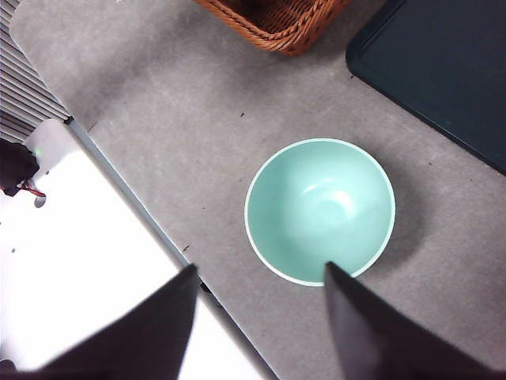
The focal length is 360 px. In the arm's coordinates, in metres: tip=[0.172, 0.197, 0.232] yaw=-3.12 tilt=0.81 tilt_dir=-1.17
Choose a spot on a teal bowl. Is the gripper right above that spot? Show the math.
Teal bowl: pixel (320, 209)
Going straight down, the gripper lands at: (347, 306)
Offset right in the image ≈ -0.015 m
Offset up in the image ≈ 0.085 m
Image right, in the arm's axes = (cos(yaw), sin(yaw)) = (cos(-3.12), sin(-3.12)) = (-1.000, -0.022)
Image up, in the arm's axes = (-sin(yaw), cos(yaw)) = (0.022, -1.000)
Move = offset right × image right + offset up × image up = -0.015 × (-1.000, -0.022) + 0.085 × (0.022, -1.000) = (0.017, -0.085) m
New position = tip + move = (0.172, 0.197) + (0.017, -0.085) = (0.189, 0.112) m
Length of the move = √(0.017² + (-0.085)²) = 0.087 m
Lined up (within 0.02 m)? 0.087 ≥ 0.02, so no
